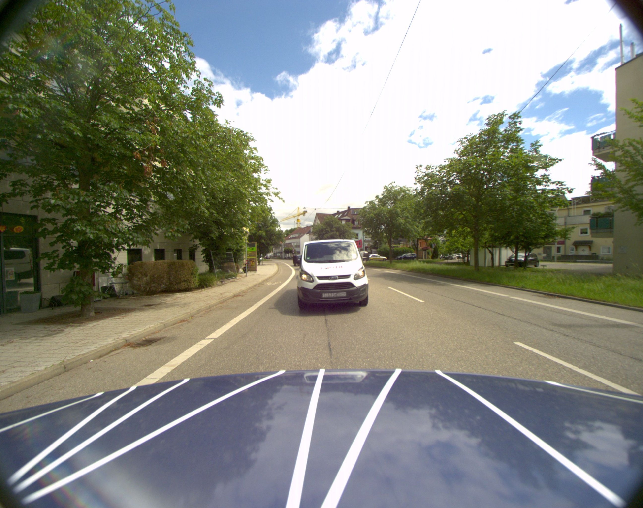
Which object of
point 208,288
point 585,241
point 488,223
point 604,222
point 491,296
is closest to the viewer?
point 491,296

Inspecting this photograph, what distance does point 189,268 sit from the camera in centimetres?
1012

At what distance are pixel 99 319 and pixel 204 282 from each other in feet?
16.6

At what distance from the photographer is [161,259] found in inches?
477

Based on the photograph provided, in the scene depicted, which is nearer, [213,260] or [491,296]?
[491,296]

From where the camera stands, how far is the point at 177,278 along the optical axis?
9694 mm

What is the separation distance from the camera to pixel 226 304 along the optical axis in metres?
8.50

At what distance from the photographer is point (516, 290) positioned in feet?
30.1

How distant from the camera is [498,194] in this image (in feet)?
34.7

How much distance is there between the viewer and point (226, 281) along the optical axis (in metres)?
15.4

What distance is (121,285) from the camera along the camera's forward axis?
8929 millimetres

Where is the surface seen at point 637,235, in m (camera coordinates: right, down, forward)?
(17.43, -1.19, 12.50)

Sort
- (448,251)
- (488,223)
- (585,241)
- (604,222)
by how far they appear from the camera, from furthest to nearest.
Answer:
(585,241)
(448,251)
(604,222)
(488,223)

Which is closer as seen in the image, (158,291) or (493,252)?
(158,291)

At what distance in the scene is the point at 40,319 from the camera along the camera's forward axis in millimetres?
6431

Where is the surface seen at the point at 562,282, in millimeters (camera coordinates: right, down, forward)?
(9744, 1062, 9190)

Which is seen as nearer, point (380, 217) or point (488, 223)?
point (488, 223)

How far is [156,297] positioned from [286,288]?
17.8 ft

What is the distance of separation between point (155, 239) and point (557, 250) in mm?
52263

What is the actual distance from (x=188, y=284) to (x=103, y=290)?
2.85 meters

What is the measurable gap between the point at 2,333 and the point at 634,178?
928 inches

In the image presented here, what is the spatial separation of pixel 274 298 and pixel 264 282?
231 inches

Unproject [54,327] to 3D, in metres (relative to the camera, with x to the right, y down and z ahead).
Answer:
(-6.90, 1.81, 5.81)
